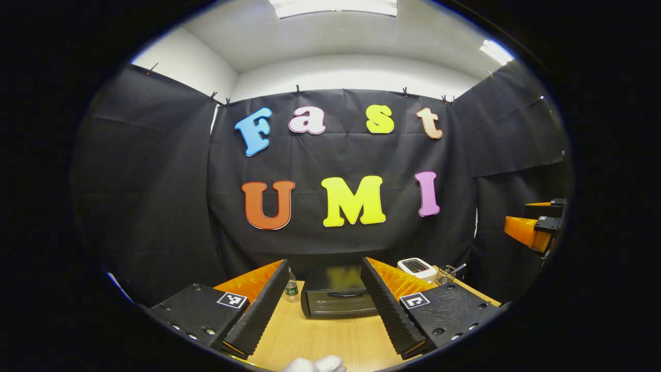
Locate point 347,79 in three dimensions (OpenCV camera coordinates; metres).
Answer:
(0.154, -1.023, 1.066)

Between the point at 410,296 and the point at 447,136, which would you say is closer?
the point at 410,296

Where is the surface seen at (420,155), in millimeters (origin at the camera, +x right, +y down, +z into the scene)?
(588, -248, 925)

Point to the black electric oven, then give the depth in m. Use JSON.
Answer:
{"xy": [338, 298], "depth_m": 0.420}

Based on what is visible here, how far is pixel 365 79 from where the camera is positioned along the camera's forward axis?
1.056m

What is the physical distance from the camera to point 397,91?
1043 millimetres

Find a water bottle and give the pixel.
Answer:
[291,289]

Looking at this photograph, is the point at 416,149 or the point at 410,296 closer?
the point at 410,296

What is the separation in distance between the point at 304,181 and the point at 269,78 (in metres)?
1.194

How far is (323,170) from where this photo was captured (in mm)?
935

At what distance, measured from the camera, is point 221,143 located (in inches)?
35.25

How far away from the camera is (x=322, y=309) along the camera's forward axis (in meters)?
0.421

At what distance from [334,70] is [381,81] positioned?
1.390 feet

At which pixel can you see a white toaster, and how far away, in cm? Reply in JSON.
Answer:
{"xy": [417, 268], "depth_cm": 54.1}

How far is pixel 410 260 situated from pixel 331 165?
28.19 inches

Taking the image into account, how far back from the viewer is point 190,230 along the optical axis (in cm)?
65.7

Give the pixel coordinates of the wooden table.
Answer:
(320, 341)

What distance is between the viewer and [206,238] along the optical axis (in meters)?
0.756

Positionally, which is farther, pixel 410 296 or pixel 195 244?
pixel 195 244

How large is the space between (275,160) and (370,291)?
939 millimetres

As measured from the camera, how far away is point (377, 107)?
997 mm
